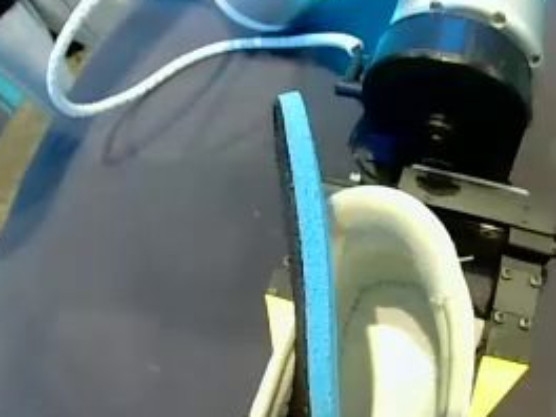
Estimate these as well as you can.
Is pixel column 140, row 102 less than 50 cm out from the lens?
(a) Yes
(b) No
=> (a)
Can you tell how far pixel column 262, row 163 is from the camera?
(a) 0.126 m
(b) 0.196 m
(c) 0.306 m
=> (c)
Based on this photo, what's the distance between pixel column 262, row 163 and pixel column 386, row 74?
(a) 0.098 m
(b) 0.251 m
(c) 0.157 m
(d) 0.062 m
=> (c)
